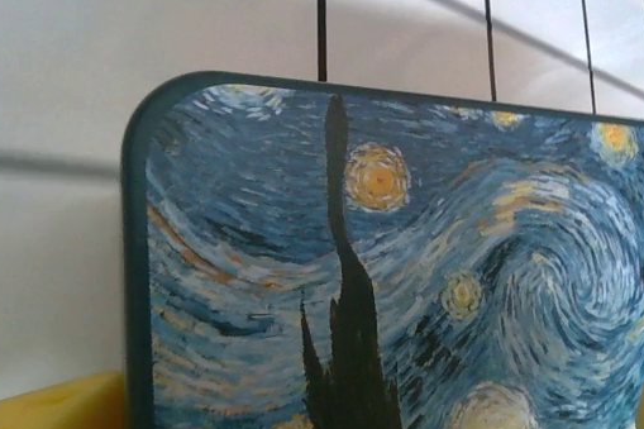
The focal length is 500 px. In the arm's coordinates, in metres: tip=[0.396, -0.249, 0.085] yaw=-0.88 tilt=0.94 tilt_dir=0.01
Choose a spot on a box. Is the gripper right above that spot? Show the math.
Box: pixel (489, 289)
Spot straight below the gripper: (392, 397)
Offset right in the image ≈ 0.016 m
Offset up in the image ≈ 0.021 m
Image right, in the arm's axes = (cos(yaw), sin(yaw)) = (cos(-0.88), sin(-0.88)) = (0.637, -0.771)
Image up, in the arm's axes = (-sin(yaw), cos(yaw)) = (0.771, 0.637)
Move = offset right × image right + offset up × image up = 0.016 × (0.637, -0.771) + 0.021 × (0.771, 0.637) = (0.026, 0.001) m
Goal = tip + move = (0.396, -0.249) + (0.026, 0.001) = (0.422, -0.248) m
Length of the move = √(0.026² + 0.001²) = 0.026 m
Lined up (within 0.02 m)? 0.026 ≥ 0.02, so no
